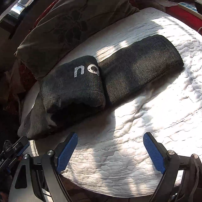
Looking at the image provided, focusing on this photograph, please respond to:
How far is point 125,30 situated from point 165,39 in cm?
16.3

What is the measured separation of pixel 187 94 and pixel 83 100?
173 mm

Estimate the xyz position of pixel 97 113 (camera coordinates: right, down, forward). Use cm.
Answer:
(-0.7, 2.5, 18.5)

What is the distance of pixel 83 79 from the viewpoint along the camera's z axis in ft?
0.526

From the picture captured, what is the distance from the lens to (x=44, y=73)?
0.423 meters

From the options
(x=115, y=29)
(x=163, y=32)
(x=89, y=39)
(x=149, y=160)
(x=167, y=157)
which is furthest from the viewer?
(x=89, y=39)

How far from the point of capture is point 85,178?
165mm

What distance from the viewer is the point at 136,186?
110mm

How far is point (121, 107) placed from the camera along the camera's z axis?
0.162 metres

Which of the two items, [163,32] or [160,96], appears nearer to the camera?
[160,96]

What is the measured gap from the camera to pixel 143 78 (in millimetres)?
137

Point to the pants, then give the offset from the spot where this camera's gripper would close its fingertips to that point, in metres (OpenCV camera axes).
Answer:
[138, 67], offset (0.049, -0.102, 0.018)

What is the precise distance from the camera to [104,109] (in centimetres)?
17.5

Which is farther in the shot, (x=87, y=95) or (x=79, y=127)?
(x=79, y=127)

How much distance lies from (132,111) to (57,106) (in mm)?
133

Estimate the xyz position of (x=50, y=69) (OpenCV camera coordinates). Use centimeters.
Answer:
(-25.6, -16.2, 41.2)

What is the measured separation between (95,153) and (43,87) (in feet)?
0.581

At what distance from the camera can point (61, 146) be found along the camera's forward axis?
8.0 centimetres
